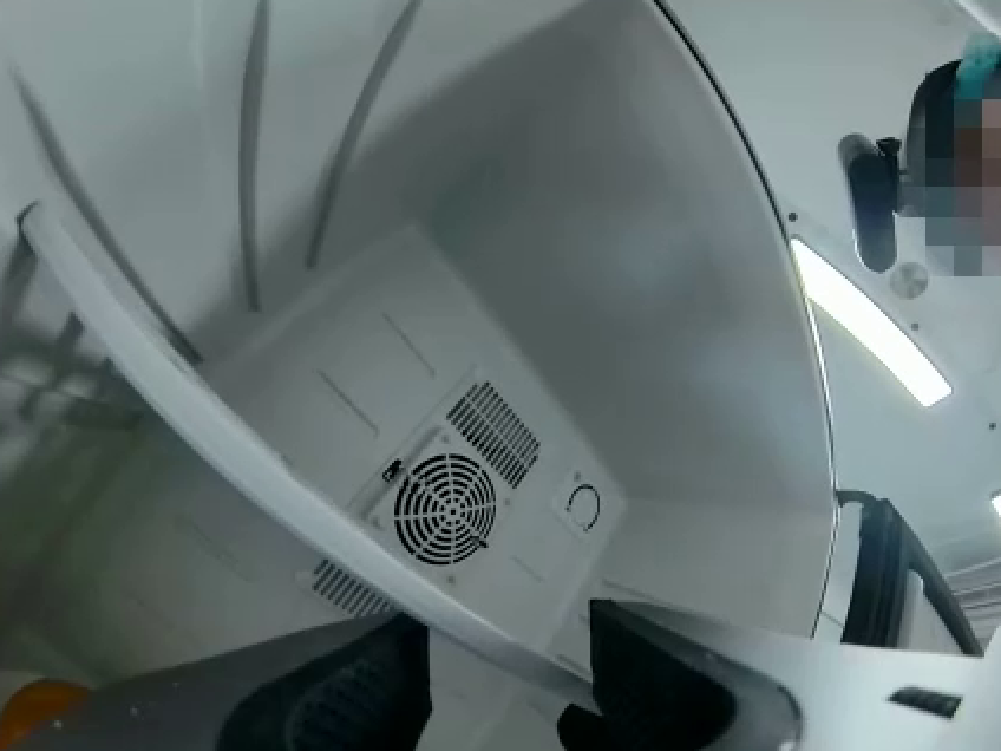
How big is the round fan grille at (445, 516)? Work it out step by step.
True size ≈ 8.0 cm
Edge pixels: (445, 454), (445, 565)
Size in the image = 565 - 454 = 111 px
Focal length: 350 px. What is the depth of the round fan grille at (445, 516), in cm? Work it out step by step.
Depth = focal length * true size / size in the image = 350 * 8.0 / 111 = 25.2 cm
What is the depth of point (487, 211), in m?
0.206
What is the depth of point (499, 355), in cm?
28.4
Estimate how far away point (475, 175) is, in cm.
18.8
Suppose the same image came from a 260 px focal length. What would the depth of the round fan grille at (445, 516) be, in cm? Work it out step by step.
Depth = focal length * true size / size in the image = 260 * 8.0 / 111 = 18.7 cm
